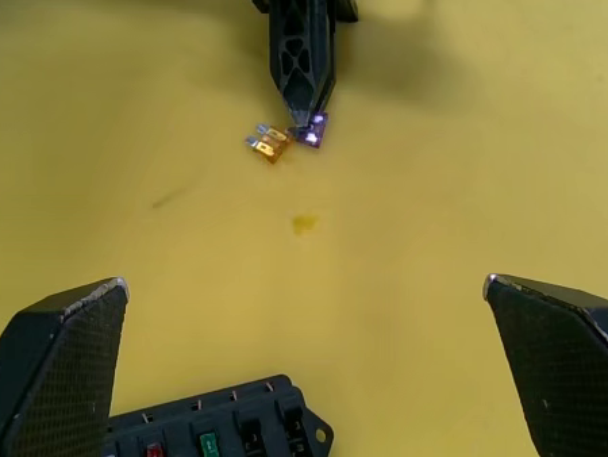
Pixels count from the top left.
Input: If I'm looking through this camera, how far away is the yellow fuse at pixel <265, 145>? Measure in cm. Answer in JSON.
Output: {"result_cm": 24.9}
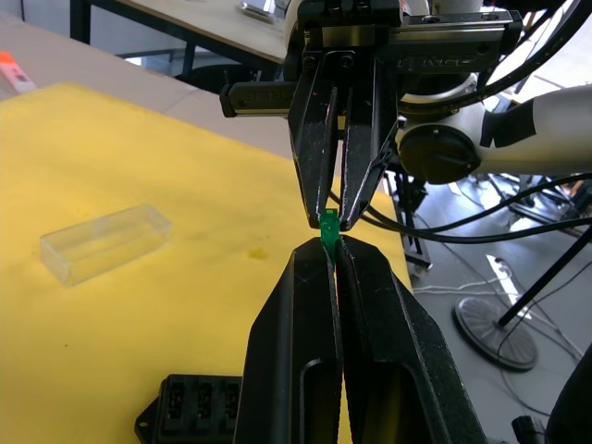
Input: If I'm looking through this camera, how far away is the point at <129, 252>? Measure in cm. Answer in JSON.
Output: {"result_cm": 29.8}
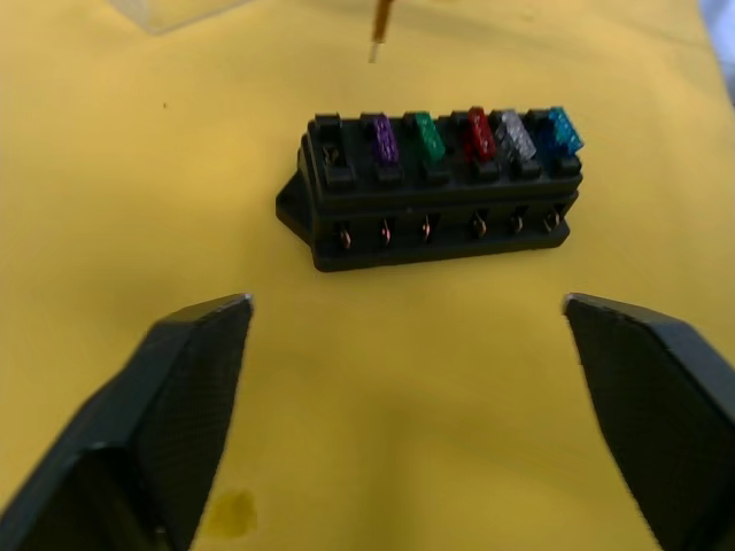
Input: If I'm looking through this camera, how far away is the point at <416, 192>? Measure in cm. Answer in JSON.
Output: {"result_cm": 13.7}
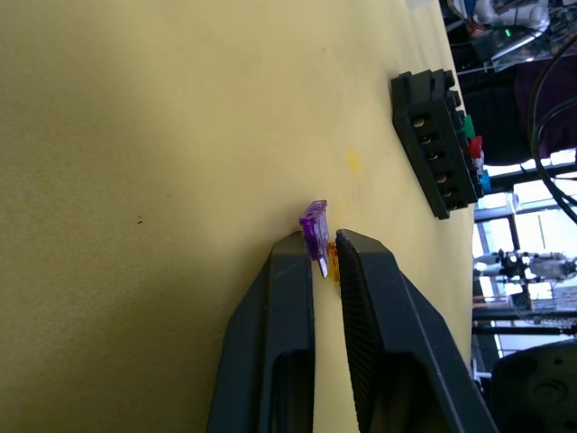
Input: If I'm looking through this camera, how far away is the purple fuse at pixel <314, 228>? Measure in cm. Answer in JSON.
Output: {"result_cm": 9.6}
